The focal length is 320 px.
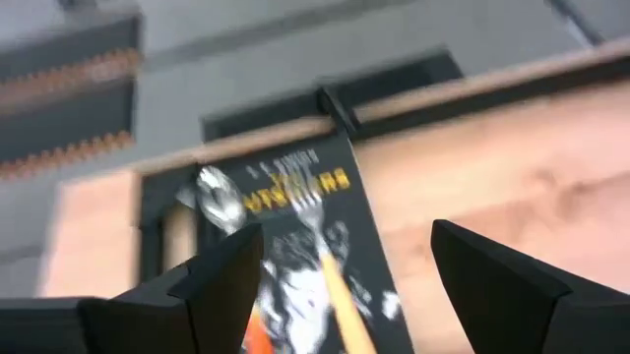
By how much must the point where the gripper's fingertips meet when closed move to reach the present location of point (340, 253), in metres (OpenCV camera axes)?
(0.008, 0.042, 0.158)

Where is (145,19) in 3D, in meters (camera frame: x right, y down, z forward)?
(-1.061, -0.986, 1.934)

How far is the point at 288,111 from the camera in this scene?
0.74 m

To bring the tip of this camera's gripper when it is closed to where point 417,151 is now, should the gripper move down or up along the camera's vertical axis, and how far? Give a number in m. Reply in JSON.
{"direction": "up", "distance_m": 0.047}

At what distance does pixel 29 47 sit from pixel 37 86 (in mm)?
403

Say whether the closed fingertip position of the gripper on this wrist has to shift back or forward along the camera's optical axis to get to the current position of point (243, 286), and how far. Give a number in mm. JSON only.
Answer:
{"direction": "back", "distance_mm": 24}

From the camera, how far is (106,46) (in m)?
1.85

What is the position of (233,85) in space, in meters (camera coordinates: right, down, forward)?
(-0.417, -0.469, 1.571)

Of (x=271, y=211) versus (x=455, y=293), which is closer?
(x=455, y=293)

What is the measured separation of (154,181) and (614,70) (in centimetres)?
48.0

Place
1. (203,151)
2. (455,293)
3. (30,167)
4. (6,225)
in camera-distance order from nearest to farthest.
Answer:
(455,293)
(203,151)
(6,225)
(30,167)

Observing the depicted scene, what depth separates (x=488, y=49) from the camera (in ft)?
4.81

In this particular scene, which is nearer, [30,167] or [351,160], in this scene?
[351,160]

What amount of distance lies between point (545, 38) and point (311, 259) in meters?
1.73

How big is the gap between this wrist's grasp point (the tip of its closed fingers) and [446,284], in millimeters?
34

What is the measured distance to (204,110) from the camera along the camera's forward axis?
1.51 m

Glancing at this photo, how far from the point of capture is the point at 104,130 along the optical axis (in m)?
1.53

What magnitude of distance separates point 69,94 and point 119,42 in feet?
1.38

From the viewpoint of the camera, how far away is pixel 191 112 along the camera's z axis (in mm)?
1522

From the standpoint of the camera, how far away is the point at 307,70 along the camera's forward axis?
5.113ft

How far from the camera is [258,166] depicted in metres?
0.32

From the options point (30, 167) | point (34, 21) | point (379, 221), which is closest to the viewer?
point (379, 221)

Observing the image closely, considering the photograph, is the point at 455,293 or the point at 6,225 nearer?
the point at 455,293

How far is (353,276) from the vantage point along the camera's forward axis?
10.12 inches

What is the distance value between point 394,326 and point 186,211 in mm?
211

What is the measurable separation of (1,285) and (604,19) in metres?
2.65

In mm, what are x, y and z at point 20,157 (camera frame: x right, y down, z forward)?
(-1445, -107, 1529)
